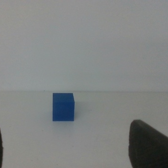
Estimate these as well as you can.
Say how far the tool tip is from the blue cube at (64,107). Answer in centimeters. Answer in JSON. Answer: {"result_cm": 36.0}
